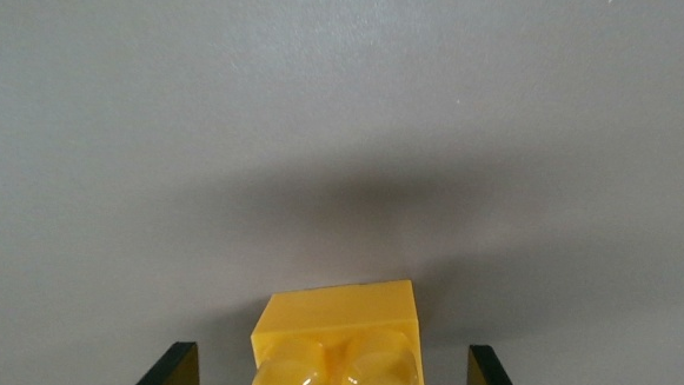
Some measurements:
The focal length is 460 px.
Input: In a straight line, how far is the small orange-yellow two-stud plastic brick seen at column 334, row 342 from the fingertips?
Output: 7 mm
